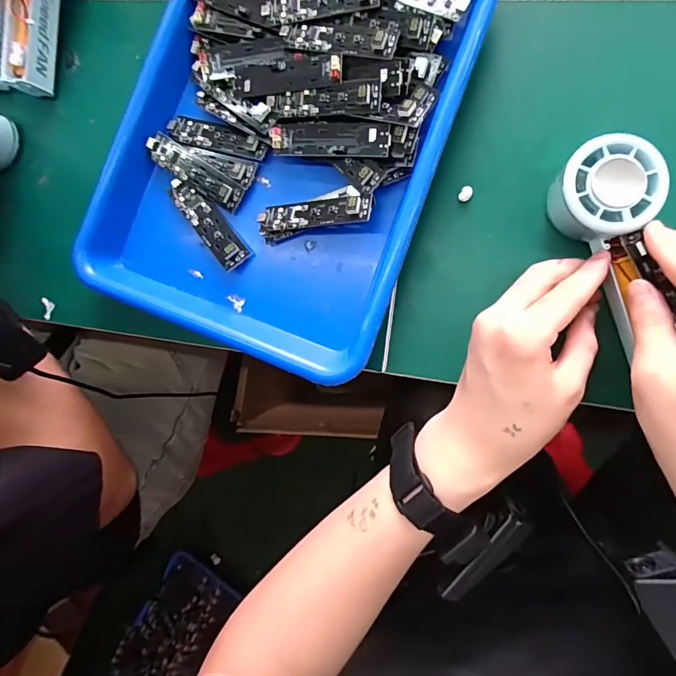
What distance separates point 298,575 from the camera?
0.32 metres

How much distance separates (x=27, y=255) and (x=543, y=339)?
44.0cm

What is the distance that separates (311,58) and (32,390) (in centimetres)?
33.4

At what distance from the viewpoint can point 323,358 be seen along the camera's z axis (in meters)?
0.31

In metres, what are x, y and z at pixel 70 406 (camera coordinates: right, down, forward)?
(-0.220, 0.053, 0.403)

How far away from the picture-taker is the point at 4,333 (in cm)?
35.8

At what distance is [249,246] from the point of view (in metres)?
0.35

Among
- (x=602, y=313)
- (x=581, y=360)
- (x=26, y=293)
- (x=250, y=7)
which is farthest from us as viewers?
(x=26, y=293)

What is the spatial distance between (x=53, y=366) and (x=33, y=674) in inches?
42.88

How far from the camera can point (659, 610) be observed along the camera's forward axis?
20.5cm

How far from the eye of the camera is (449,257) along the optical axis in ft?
1.01

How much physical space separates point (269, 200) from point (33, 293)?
224 mm

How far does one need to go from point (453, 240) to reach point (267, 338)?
15.6cm

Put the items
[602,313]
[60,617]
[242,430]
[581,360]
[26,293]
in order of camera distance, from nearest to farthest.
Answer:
[581,360]
[602,313]
[26,293]
[242,430]
[60,617]

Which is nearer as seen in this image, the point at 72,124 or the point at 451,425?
the point at 451,425

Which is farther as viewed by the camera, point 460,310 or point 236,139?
point 236,139

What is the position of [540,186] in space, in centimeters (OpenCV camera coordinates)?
(14.7, -11.0, 28.6)

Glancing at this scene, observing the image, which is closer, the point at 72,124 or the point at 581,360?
the point at 581,360

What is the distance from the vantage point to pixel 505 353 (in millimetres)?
231

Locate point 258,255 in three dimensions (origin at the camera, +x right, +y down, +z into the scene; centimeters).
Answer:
(-6.0, -6.8, 34.8)

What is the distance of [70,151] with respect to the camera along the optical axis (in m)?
0.41

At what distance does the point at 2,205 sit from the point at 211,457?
50.7 centimetres

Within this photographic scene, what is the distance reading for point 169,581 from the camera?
1167 mm
